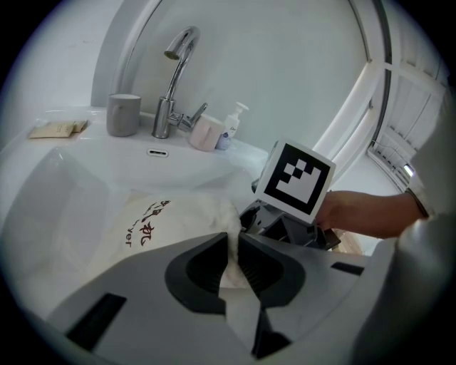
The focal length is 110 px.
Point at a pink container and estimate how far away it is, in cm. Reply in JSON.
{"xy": [204, 134], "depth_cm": 27.1}
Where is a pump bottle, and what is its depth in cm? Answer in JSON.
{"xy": [231, 126], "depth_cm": 32.2}
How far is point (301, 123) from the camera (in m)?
0.665
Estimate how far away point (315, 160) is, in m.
0.082
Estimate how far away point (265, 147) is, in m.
0.630
